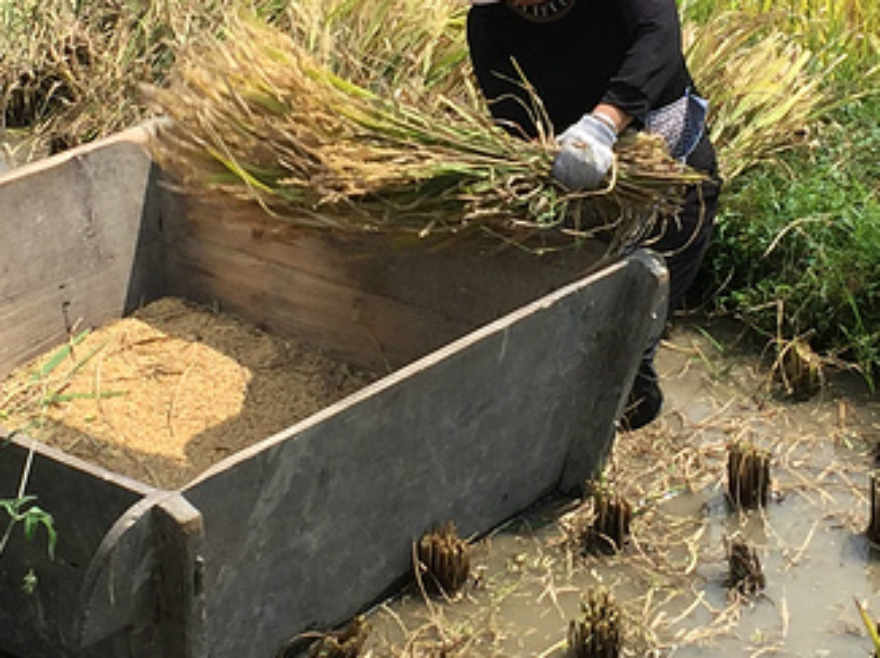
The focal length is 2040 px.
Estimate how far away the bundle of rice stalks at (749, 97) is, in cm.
413.7
